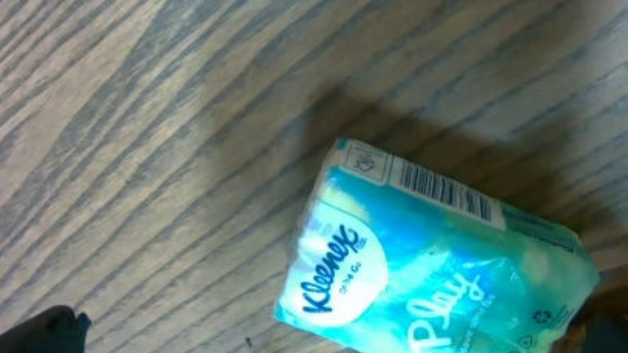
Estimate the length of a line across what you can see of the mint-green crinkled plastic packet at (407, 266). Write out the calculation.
Real span ≈ 7.4 cm
Edges: (299, 222), (562, 330)
Span in pixels = sqrt((562 - 299)^2 + (330 - 222)^2) = 284 px
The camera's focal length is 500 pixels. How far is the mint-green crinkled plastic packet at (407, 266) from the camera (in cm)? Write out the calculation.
Distance = focal length * real span / span in pixels = 500 * 7.4 / 284 = 13.0 cm
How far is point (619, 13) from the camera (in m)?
0.122
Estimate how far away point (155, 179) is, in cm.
16.2
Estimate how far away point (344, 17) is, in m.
0.133
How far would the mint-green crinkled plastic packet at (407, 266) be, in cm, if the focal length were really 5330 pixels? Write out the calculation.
Distance = focal length * real span / span in pixels = 5330 * 7.4 / 284 = 138.9 cm
